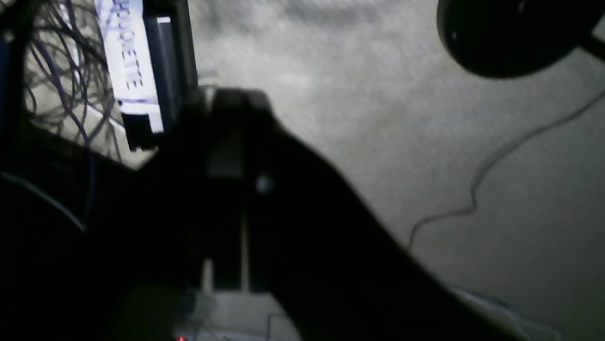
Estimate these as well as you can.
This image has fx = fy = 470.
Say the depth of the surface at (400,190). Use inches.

34.5 inches

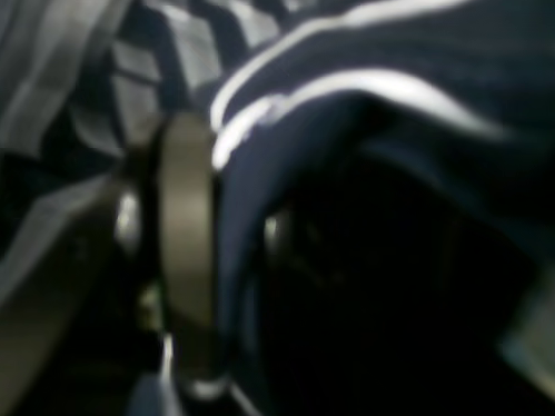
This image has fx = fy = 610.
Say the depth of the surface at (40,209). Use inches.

9.1 inches

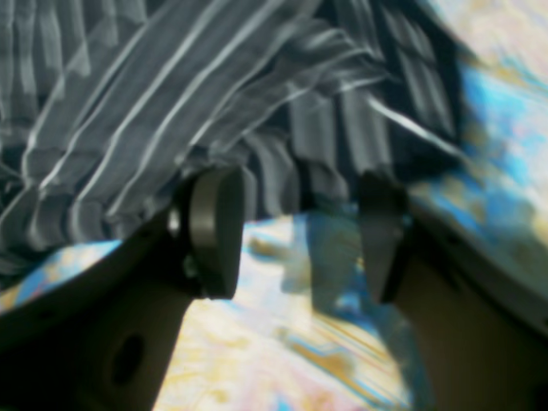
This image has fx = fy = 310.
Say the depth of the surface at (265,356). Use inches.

7.1 inches

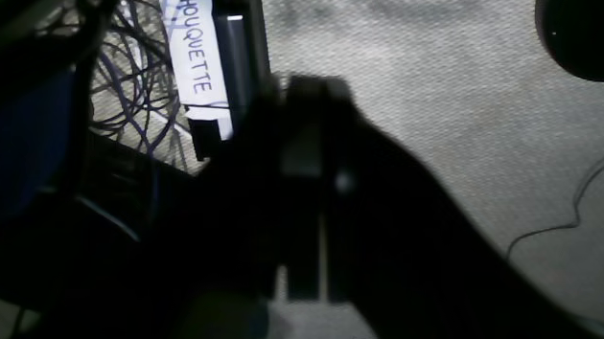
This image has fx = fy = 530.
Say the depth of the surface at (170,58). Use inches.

27.1 inches

